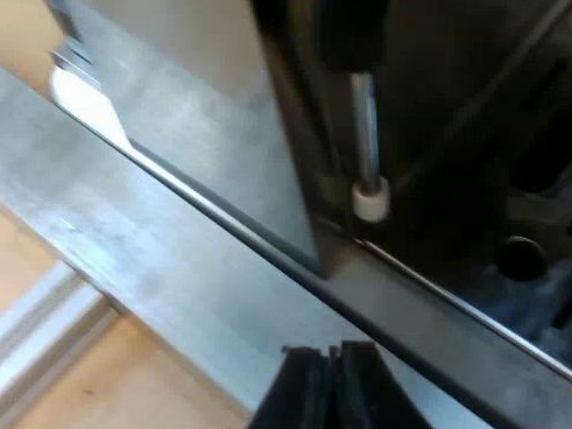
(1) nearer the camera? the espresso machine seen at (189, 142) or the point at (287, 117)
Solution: the point at (287, 117)
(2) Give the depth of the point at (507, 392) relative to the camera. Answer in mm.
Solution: 244 mm
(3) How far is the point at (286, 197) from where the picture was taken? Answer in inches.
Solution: 10.2 in
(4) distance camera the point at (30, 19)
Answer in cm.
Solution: 41.1 cm
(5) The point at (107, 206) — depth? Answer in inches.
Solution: 12.0 in
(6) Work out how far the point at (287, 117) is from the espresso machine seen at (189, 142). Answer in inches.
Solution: 3.2 in
